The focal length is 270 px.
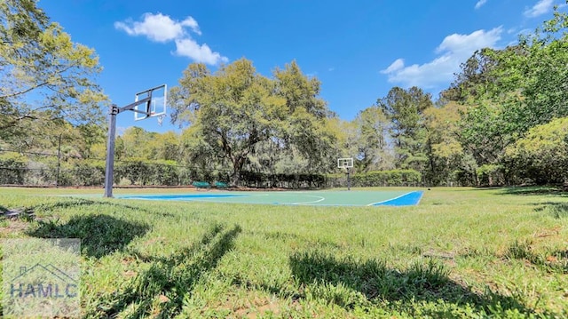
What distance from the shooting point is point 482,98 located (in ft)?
40.6

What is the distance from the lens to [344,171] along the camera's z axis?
3228 cm

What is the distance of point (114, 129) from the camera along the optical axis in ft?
30.5

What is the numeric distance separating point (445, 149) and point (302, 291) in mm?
25680

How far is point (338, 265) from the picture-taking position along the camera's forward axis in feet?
8.13

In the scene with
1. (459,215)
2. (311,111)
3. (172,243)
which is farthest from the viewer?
(311,111)

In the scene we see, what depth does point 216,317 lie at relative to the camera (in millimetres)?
1673

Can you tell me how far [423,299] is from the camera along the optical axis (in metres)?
1.87

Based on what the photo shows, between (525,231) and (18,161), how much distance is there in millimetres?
21519

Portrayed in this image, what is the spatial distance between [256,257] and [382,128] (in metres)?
34.9

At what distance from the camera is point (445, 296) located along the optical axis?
1.92 metres

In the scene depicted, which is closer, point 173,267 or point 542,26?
point 173,267

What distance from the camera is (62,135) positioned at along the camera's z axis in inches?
522

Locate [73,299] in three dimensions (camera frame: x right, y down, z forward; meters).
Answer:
(-1.38, 0.91, 1.79)

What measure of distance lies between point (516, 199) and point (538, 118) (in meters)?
3.27

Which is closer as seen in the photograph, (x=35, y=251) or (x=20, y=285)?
(x=20, y=285)

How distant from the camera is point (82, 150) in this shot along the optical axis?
21.9 meters

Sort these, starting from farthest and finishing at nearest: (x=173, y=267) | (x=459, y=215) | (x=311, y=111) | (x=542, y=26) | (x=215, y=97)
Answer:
(x=311, y=111) > (x=215, y=97) > (x=542, y=26) > (x=459, y=215) > (x=173, y=267)

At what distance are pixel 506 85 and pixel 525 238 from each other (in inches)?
405

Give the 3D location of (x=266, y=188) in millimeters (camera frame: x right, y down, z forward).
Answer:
(-1630, 2759, 25797)

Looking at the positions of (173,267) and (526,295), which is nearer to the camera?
(526,295)

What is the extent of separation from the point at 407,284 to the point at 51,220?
415cm

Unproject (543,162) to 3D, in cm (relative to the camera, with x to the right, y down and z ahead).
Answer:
(1438, 15, 1517)
